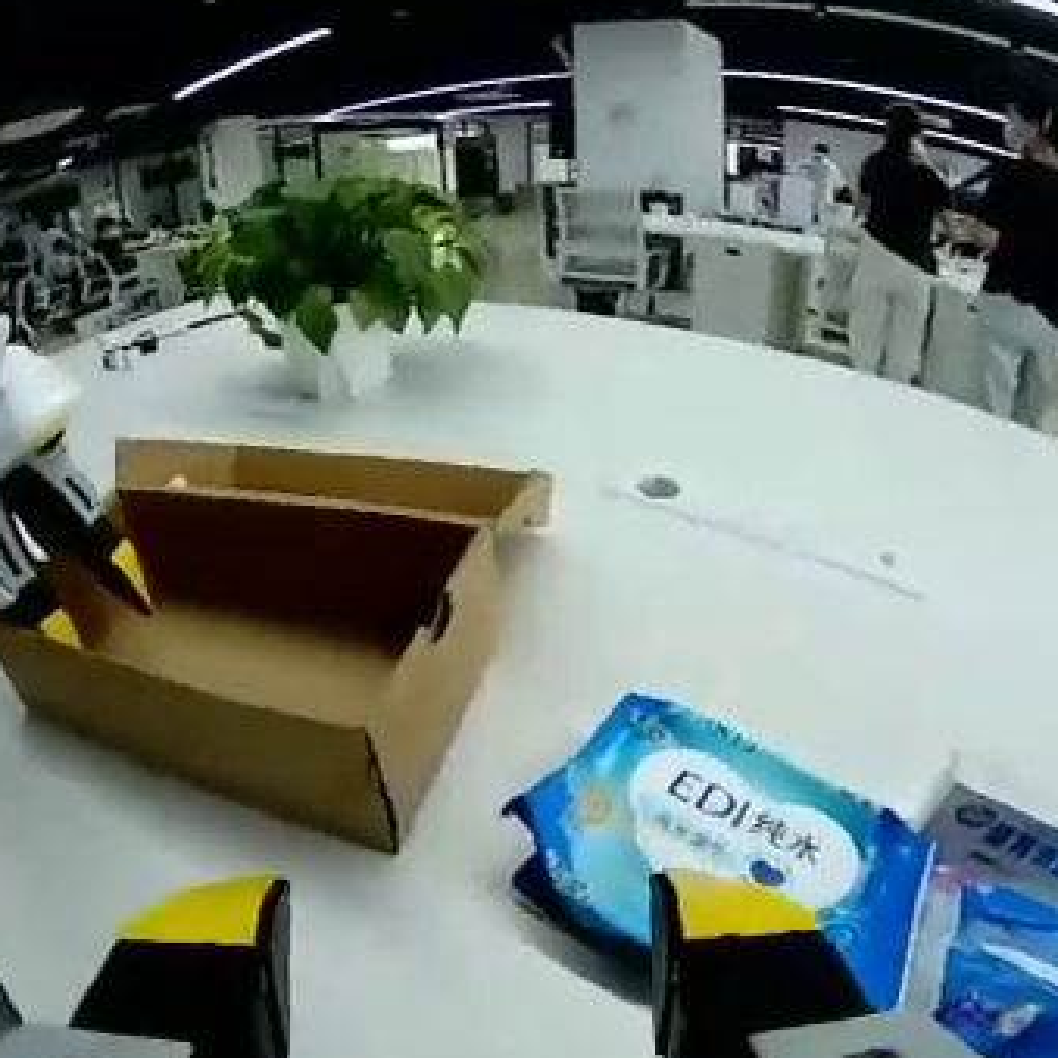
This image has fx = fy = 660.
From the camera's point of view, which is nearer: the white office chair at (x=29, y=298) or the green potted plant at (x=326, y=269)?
the green potted plant
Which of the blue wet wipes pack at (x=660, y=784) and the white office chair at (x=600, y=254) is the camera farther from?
the white office chair
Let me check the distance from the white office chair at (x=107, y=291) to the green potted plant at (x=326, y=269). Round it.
roughly 558 cm
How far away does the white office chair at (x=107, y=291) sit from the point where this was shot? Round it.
roughly 474 cm
